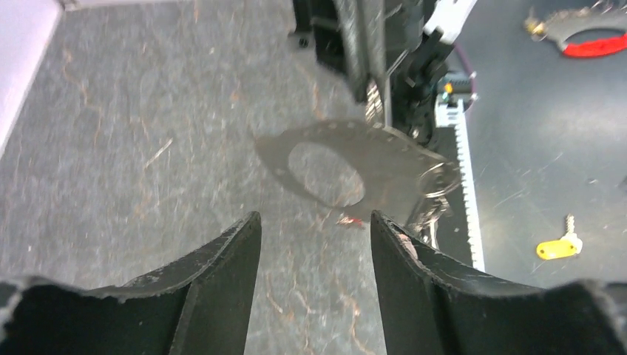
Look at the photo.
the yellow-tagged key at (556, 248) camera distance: 43.4 cm
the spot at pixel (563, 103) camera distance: 51.3 cm
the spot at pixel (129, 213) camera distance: 52.4 cm
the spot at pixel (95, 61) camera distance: 65.3 cm
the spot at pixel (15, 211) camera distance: 54.8 cm
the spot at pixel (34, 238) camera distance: 52.6 cm
